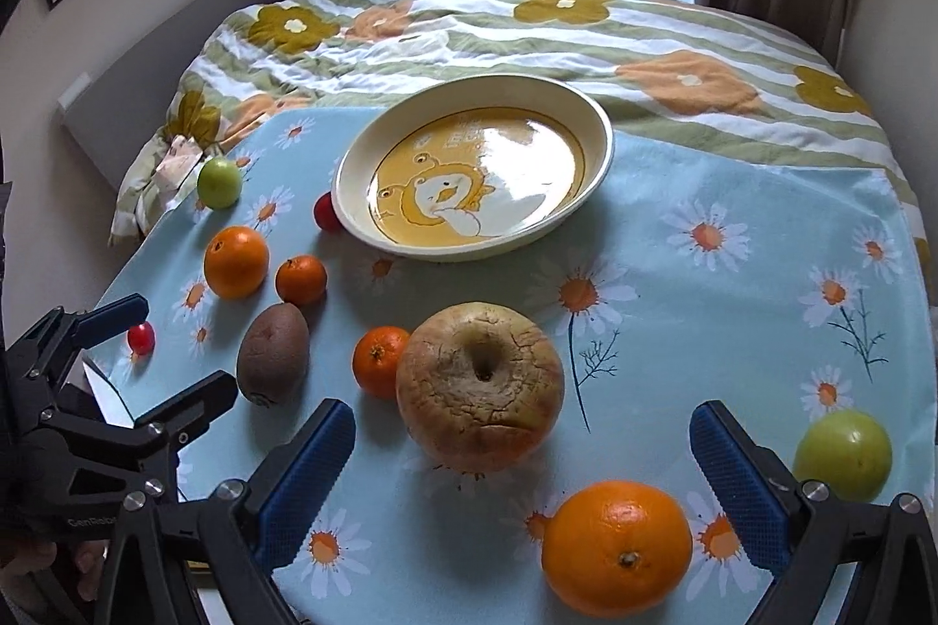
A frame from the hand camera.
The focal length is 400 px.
The depth at the large russet apple at (480, 384) is 14.8 centimeters.
The depth at the yellow bowl at (600, 135) is 25.5 centimeters.
The real-world width of the large russet apple at (480, 384) is close to 6.8 centimeters.
